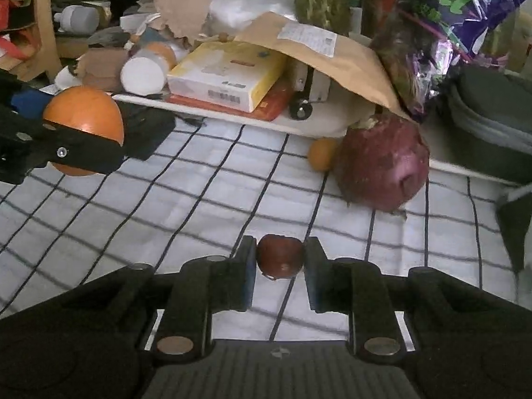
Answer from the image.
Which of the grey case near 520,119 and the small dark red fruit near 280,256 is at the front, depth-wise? The small dark red fruit
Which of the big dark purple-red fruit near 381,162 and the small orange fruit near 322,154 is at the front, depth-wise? The big dark purple-red fruit
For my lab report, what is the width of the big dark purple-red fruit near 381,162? 7.6 cm
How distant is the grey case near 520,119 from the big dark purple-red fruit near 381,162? 14.7 cm
